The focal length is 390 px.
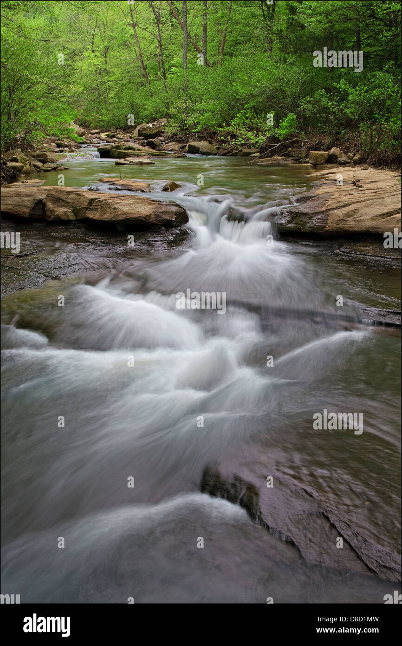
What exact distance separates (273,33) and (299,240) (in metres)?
15.4

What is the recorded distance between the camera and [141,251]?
713cm

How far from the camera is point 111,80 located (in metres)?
30.8

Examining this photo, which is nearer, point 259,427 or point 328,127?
point 259,427

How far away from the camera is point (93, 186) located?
33.1 ft

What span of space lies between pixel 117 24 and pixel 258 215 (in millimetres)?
34380

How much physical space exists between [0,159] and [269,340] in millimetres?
9082

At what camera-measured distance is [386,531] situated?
229 cm

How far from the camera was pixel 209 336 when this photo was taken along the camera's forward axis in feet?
16.3

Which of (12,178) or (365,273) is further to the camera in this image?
(12,178)

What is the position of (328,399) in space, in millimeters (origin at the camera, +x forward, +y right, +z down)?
(3510, 1159, 699)

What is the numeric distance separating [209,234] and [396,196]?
3.51 meters

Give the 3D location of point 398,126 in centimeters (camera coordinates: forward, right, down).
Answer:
(908, 466, -462)

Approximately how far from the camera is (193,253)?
7.29 metres

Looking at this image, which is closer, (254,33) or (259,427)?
(259,427)

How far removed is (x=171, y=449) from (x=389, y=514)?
1.67 meters

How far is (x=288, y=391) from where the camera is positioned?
12.5ft

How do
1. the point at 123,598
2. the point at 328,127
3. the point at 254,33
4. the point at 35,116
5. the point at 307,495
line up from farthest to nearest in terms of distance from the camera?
the point at 254,33 → the point at 328,127 → the point at 35,116 → the point at 307,495 → the point at 123,598

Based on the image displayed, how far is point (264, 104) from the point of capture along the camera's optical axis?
16.2 m

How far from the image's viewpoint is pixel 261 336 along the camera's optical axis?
484 centimetres

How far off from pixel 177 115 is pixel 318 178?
15388 mm

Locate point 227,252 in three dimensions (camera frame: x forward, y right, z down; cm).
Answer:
(734, 51, -135)

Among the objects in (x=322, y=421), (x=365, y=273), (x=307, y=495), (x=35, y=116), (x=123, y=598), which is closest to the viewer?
(x=123, y=598)
